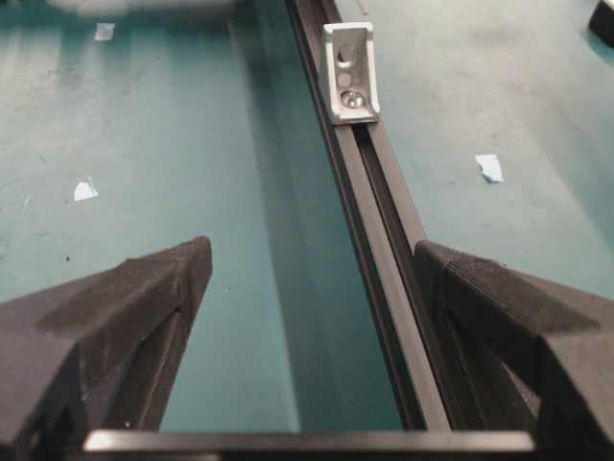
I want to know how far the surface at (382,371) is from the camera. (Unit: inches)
8.1 in
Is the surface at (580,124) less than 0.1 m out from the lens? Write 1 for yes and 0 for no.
0
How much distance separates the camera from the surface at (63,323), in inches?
3.7 in
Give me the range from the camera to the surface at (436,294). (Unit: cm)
14.9 cm
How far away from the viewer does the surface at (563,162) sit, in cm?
28.3 cm
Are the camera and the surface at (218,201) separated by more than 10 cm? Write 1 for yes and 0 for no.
1
